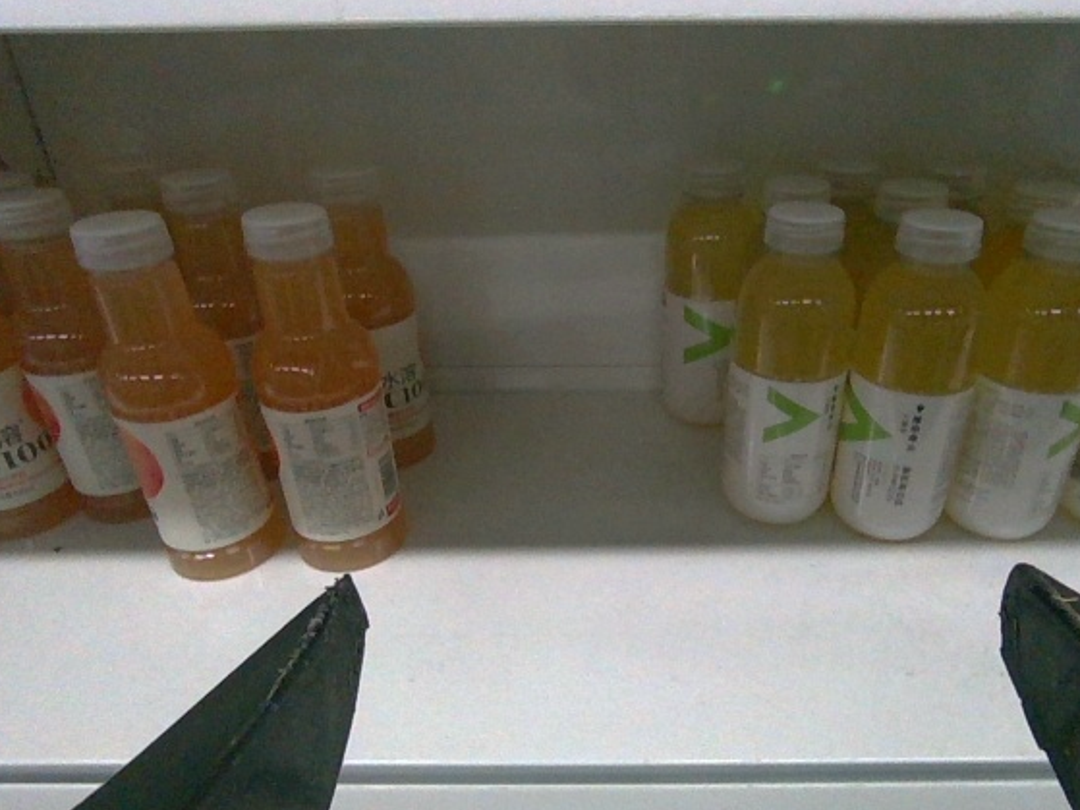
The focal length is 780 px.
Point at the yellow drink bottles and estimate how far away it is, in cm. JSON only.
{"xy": [901, 366], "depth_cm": 39.8}
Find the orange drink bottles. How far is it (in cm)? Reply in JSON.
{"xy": [227, 387], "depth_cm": 39.6}
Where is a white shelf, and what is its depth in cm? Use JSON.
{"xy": [611, 658], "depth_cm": 37.5}
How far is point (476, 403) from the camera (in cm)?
59.4
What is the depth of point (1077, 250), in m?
0.37
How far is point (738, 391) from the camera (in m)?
0.43
